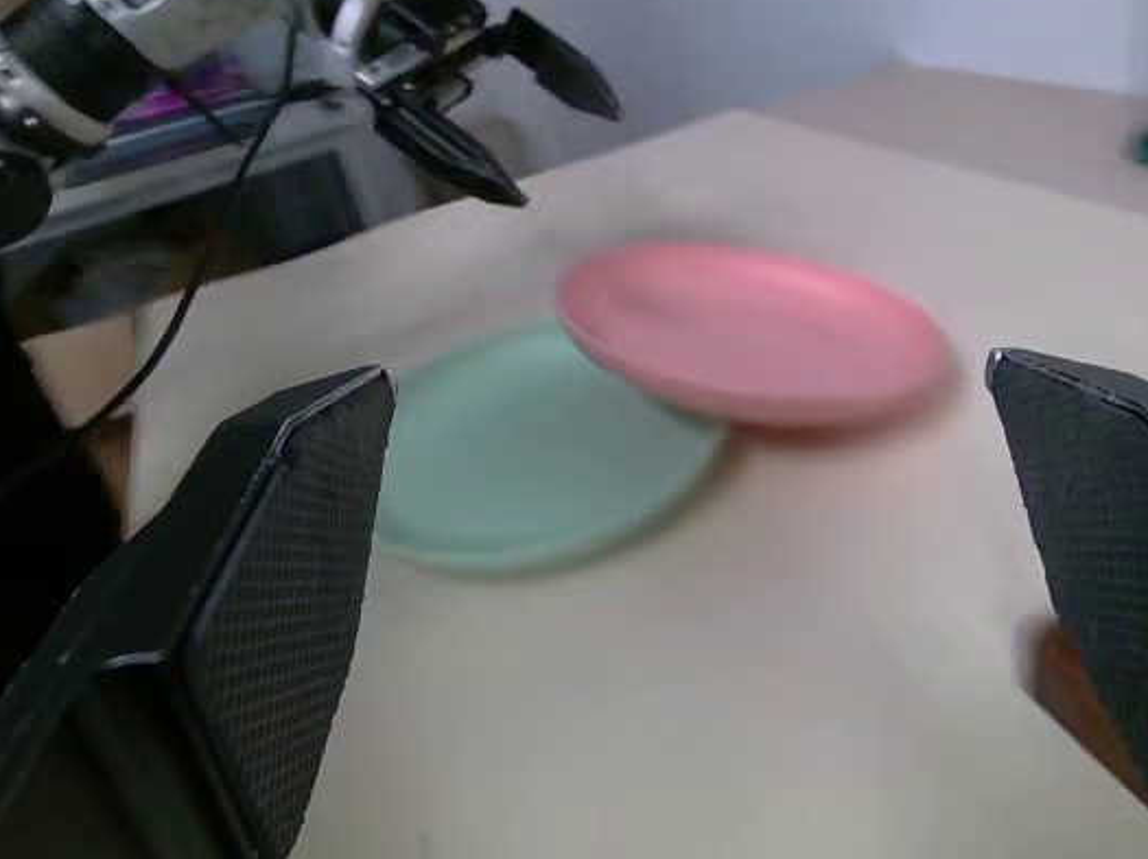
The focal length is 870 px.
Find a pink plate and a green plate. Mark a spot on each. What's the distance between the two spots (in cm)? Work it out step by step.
Pink plate: pixel (661, 307), depth ≈ 49.1 cm
Green plate: pixel (497, 488), depth ≈ 39.4 cm
Difference in the image plane ≈ 11.7 cm
Depth difference = 49.1 - 39.4 = 9.7 cm
Total distance = √(difference in the image plane² + depth difference²) = √(11.7² + 9.7²) = 15.2 cm
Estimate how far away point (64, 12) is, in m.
0.359
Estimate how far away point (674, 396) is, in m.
0.367
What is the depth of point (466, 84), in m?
0.410
